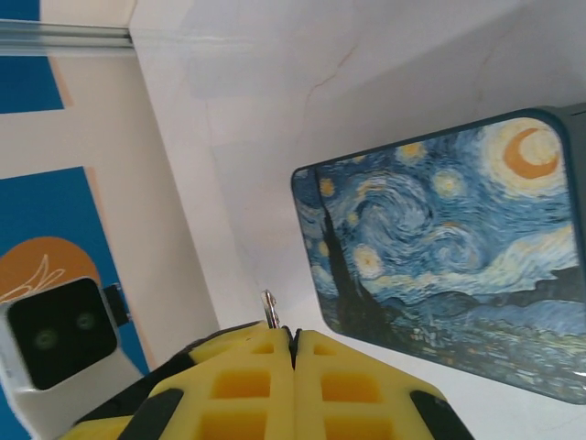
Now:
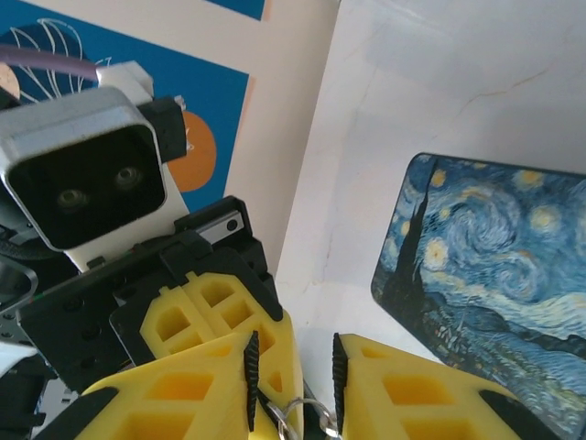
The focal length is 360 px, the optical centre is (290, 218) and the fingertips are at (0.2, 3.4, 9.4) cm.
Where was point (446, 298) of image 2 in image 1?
[402, 299]
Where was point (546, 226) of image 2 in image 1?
[453, 190]
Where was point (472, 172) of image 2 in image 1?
[355, 168]
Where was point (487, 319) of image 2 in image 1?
[452, 302]
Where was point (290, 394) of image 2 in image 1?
out of view
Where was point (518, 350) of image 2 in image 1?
[498, 318]
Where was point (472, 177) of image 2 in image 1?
[358, 172]
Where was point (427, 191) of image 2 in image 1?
[323, 204]
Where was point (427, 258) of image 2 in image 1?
[361, 268]
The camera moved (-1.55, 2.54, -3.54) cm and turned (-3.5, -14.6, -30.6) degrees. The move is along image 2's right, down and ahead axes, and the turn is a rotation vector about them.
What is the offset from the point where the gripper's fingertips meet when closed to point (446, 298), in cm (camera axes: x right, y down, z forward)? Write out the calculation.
Match in image 1: (402, 299)
Lens distortion: small
With the camera's turn undone = (402, 299) rotated by (3.5, 14.6, 30.6) degrees = (447, 358)
Disparity in y = 358 − 298 = 60 px
Pixels from centre = 358 − 218 = 140 px
Depth = (focal length × move down − pixels from centre × move ahead) / disparity = (360 × 2.54 − 140 × (-3.54)) / 60 = (914.4 − (-495.6)) / 60 = 1410 / 60 = 23.5 cm
Right of the camera = (x − centre x) × depth / focal length = (446 − 290) × 23.5 / 360 = 10.2 cm
Down from the camera = (y − centre y) × depth / focal length = (298 − 218) × 23.5 / 360 = 5.2 cm
From the fingertips = (right, down, depth) − fingertips = (10.2, 5.2, 23.5) − (0.2, 3.4, 9.4) = (10.0, 1.8, 14.1) cm
Would the fingertips close on that exact spot? no
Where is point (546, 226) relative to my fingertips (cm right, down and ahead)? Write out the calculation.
Match in image 1: (453, 190)
Lens distortion: small
With the camera's turn undone = (453, 190) rotated by (3.5, 14.6, 30.6) degrees = (572, 291)
Disparity in y = 291 − 226 = 65 px
Pixels from centre = 291 − 218 = 73 px
Depth = (focal length × move down − pixels from centre × move ahead) / disparity = (360 × 2.54 − 73 × (-3.54)) / 65 = (914.4 − (-258.42)) / 65 = 1172.82 / 65 = 18.0 cm
Right of the camera ≈ 13.0 cm
Down from the camera ≈ 0.4 cm
From the fingertips = (right, down, depth) − fingertips = (13.0, 0.4, 18.0) − (0.2, 3.4, 9.4) = (12.8, -3.0, 8.6) cm
Would the fingertips close on that exact spot? no
